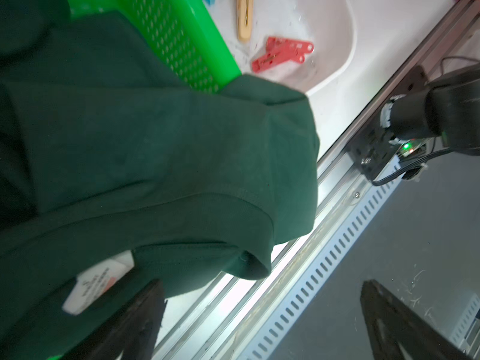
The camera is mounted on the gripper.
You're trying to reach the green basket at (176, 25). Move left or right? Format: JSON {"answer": "left"}
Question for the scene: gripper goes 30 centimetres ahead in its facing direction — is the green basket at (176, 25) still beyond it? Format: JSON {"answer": false}
